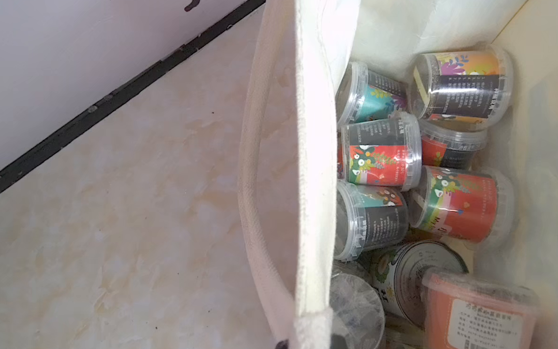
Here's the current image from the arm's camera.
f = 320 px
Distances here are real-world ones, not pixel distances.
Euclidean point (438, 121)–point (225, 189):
25.5 centimeters
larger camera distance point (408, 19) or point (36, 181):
point (36, 181)
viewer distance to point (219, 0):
48.3 centimeters
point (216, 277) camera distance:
37.9 centimeters
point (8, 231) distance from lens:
43.4 centimeters
